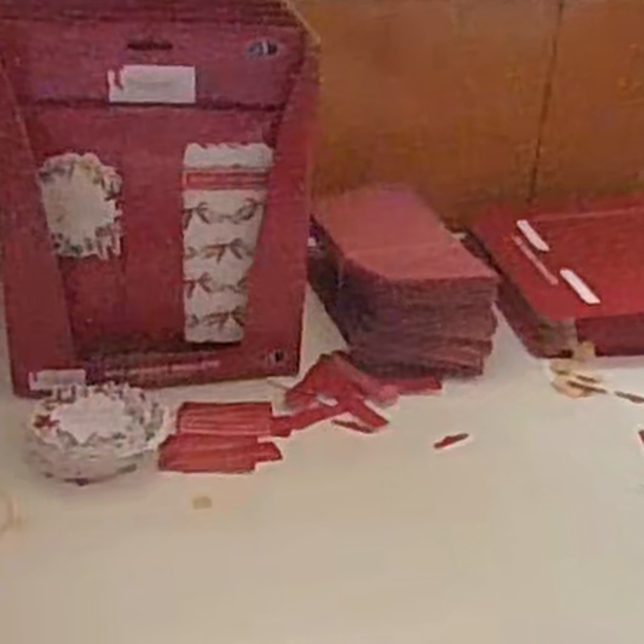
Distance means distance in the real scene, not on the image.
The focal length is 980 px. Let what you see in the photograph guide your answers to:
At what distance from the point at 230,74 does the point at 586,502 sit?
0.354 meters

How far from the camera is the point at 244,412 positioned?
2.172 ft

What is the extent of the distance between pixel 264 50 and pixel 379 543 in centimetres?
31.8

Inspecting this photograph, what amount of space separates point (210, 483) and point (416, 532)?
0.129 meters

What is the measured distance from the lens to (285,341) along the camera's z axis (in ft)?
2.297

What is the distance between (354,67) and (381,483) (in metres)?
0.419

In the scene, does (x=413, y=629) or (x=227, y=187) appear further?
(x=227, y=187)

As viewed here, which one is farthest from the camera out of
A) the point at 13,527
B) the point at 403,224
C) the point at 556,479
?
the point at 403,224

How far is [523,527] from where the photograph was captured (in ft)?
1.988

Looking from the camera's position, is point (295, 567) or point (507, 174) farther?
point (507, 174)

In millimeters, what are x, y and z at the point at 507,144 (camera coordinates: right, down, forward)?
(177, -169, 932)

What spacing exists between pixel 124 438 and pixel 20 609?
0.119 m

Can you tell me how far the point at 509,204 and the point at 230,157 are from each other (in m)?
0.393

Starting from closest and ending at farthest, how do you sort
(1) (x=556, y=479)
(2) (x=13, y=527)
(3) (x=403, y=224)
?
(2) (x=13, y=527) → (1) (x=556, y=479) → (3) (x=403, y=224)

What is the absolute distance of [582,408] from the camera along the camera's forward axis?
2.294 feet

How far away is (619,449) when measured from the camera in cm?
66.1

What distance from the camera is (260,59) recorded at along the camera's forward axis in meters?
0.627

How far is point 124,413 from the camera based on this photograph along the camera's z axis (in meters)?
0.614

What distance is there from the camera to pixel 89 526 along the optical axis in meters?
0.564

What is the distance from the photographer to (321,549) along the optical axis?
58.4 cm

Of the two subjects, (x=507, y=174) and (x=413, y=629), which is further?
(x=507, y=174)

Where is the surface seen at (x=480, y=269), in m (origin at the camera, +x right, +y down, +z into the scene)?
(0.120, -0.039, 0.741)

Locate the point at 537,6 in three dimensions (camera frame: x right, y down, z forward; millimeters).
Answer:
(197, -288, 892)
